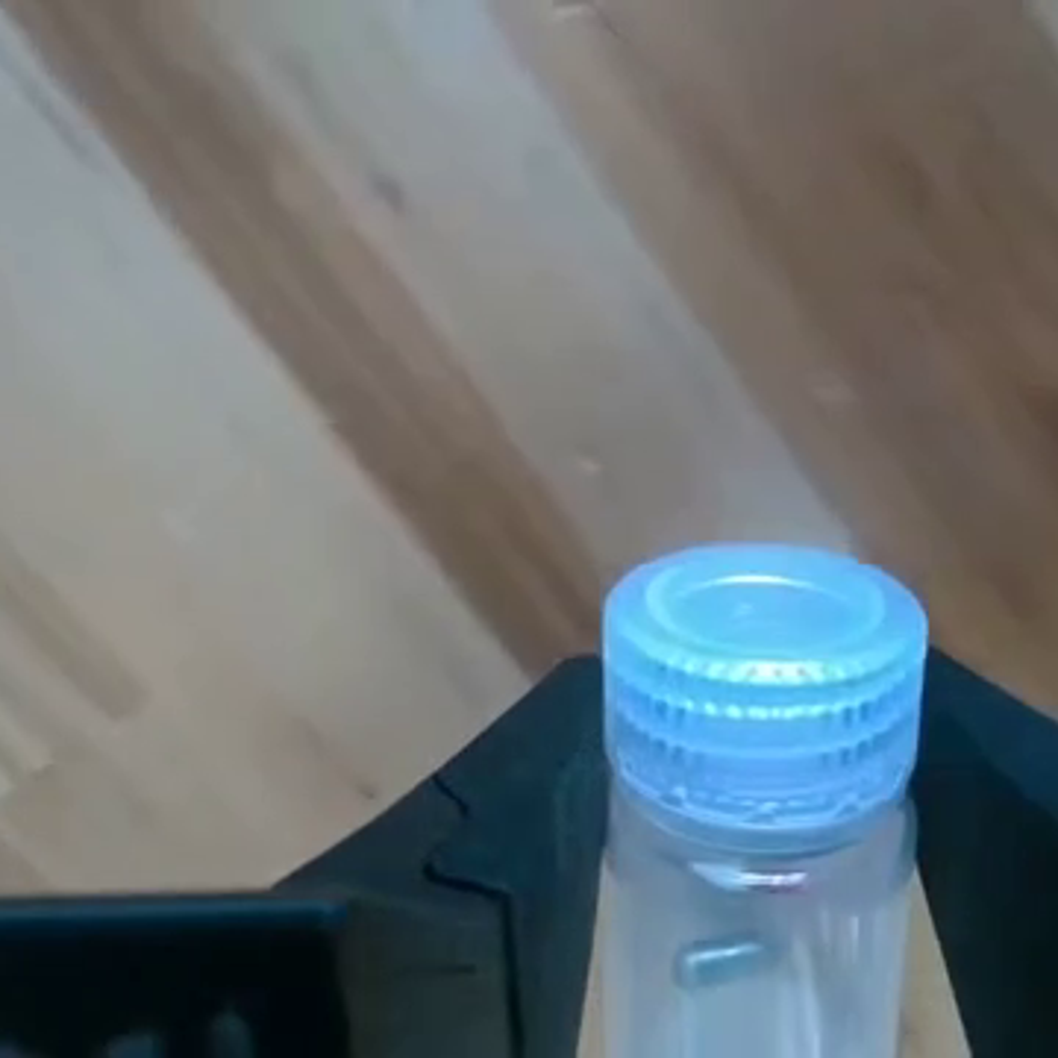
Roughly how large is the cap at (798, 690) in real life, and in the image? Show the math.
True size ~ 2.8 cm
Endpoints: (606, 690), (921, 690)
Apparent size = 921 - 606 = 315 px
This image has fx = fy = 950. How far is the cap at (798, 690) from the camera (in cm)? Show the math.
Depth = focal length * true size / apparent size = 950 * 2.8 / 315 = 8.4 cm
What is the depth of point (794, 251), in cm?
9.8
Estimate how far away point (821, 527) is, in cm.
10.7
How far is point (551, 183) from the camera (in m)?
0.099
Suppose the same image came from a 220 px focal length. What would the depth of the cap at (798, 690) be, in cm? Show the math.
Depth = focal length * true size / apparent size = 220 * 2.8 / 315 = 2.0 cm
